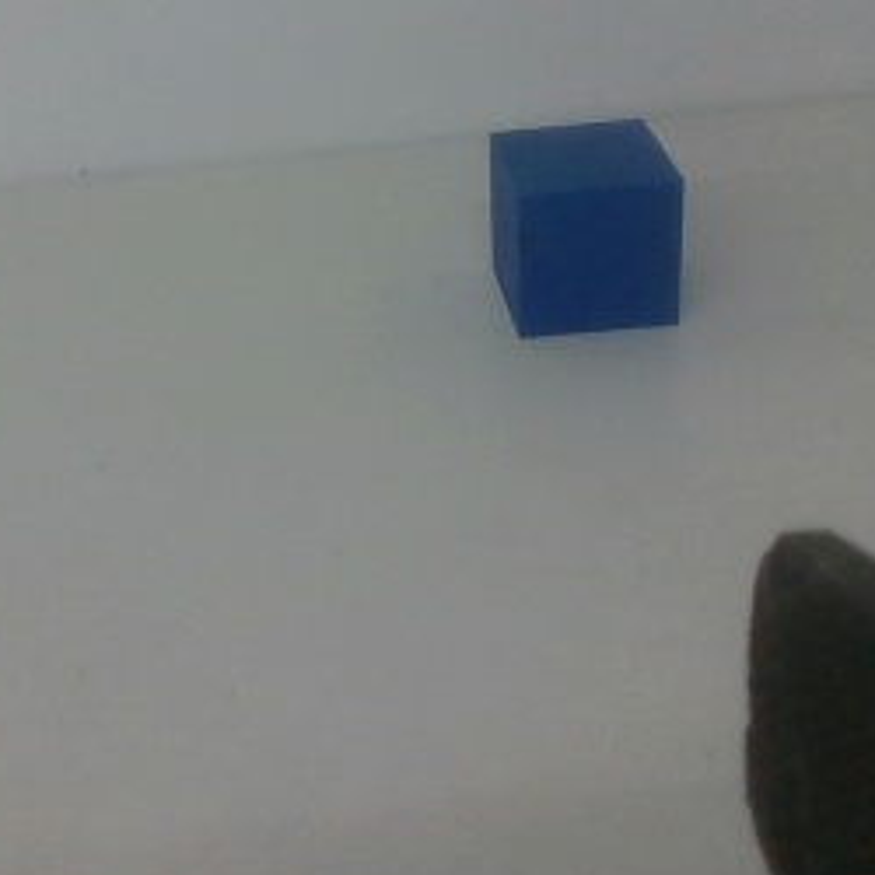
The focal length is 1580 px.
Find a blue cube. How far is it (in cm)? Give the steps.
Location: (586, 180)
Opposite edges: (580, 128), (599, 330)
Size in pixels = √((599 − 580)² + (330 − 128)²) = 203 px
True size ≈ 6.6 cm
Distance from the camera = focal length × true size ÷ size in pixels = 1580 × 6.6 ÷ 203 = 51.4 cm
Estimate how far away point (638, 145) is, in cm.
50.0
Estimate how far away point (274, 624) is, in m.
0.386
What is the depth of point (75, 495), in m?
0.444
